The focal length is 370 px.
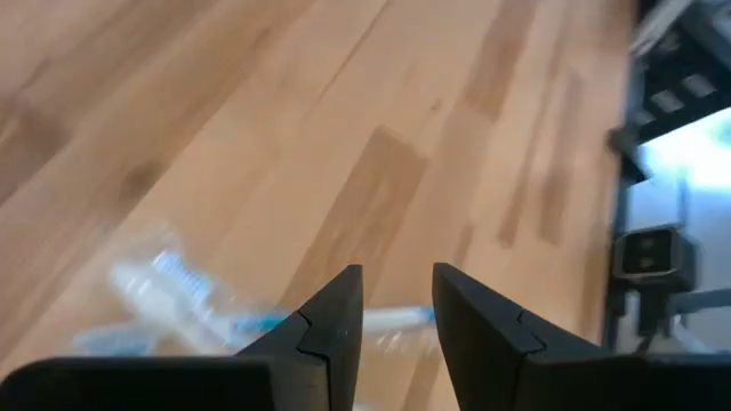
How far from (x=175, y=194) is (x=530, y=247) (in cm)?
24.9

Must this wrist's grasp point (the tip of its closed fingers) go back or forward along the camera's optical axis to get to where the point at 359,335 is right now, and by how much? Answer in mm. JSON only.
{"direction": "back", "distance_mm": 20}

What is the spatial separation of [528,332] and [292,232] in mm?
166

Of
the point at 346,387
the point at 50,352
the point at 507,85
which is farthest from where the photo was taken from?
the point at 507,85

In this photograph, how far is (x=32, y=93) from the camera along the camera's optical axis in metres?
0.183

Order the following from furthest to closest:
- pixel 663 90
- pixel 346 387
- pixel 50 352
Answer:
pixel 663 90 > pixel 50 352 > pixel 346 387

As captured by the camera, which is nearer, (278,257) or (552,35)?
(278,257)

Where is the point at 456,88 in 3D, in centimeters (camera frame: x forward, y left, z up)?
(30.8, -7.4, 10.1)

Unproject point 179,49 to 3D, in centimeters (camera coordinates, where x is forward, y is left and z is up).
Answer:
(22.2, 11.4, 9.7)

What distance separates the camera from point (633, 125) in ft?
1.327

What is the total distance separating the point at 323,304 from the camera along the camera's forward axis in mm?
77

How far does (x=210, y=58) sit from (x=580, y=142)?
1.083ft

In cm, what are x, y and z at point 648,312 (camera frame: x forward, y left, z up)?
(27.5, -21.1, -7.8)

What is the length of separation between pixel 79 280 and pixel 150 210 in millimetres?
43

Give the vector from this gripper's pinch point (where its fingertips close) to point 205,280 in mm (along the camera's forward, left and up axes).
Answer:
(79, 93, -17)

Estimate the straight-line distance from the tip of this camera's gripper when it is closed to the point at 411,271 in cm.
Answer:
13.2

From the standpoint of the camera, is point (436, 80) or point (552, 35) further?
point (552, 35)

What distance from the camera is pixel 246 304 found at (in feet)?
0.631

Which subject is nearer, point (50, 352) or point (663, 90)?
point (50, 352)

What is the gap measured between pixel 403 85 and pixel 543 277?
18.3 cm

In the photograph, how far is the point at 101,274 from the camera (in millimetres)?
172

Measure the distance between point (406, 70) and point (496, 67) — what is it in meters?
0.102

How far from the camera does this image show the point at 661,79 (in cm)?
56.6

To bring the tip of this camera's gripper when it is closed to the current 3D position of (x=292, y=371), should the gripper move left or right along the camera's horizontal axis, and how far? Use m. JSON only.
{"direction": "left", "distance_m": 0.018}

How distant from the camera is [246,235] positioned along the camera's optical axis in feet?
0.669

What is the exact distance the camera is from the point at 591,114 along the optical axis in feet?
1.237

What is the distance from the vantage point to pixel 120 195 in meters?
0.185
